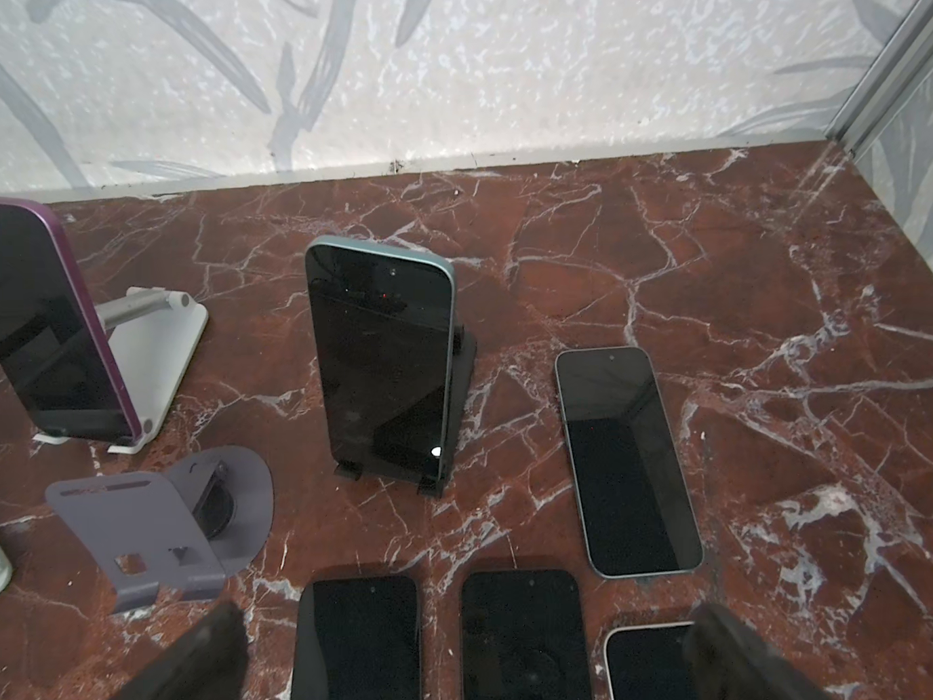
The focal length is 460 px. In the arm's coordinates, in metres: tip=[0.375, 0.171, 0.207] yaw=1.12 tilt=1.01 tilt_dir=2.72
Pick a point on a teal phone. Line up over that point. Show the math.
Teal phone: at (382, 355)
Spot straight below the gripper: (475, 646)
Offset right in the picture ~ -0.043 m
Offset up in the picture ~ 0.118 m
Picture right, in the arm's axes = (cos(yaw), sin(yaw)) = (cos(1.12), sin(1.12)) = (0.436, 0.900)
Picture up, in the arm's axes = (-sin(yaw), cos(yaw)) = (-0.900, 0.436)
Move = offset right * picture right + offset up * picture up = -0.043 * (0.436, 0.900) + 0.118 * (-0.900, 0.436) = (-0.125, 0.013) m
New position = tip + move = (0.375, 0.171) + (-0.125, 0.013) = (0.250, 0.184) m
Length of the move = sqrt((-0.125)**2 + 0.013**2) = 0.126 m
Lined up already (within 0.02 m)? 0.126 >= 0.02, so no
